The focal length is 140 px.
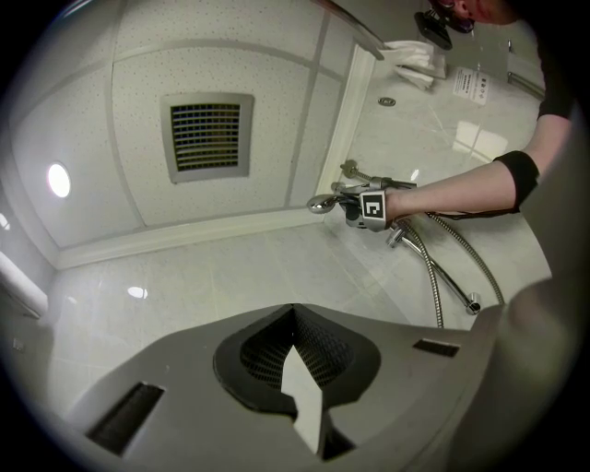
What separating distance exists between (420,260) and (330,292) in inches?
12.24

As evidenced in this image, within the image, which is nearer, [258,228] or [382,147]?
[382,147]

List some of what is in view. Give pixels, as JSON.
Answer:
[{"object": "slide rail", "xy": [447, 276]}]

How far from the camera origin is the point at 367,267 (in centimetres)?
53.4

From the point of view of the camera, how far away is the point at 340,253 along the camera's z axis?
0.58m

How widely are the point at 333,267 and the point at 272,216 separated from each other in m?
0.34

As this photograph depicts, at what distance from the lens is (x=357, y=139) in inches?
17.83

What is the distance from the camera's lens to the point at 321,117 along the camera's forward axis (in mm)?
418

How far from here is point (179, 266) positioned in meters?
0.39

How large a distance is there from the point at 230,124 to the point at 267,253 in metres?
0.45

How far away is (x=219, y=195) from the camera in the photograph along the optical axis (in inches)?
18.21

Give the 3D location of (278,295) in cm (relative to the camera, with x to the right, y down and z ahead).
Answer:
(-3.9, 18.4, 39.8)

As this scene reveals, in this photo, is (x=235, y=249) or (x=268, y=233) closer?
(x=235, y=249)

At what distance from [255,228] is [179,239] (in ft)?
1.01

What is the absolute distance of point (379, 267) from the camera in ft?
1.58

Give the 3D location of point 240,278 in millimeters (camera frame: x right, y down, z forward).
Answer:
(-163, 140, 413)

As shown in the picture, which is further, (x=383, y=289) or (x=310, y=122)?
(x=383, y=289)

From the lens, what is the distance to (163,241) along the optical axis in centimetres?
41.5
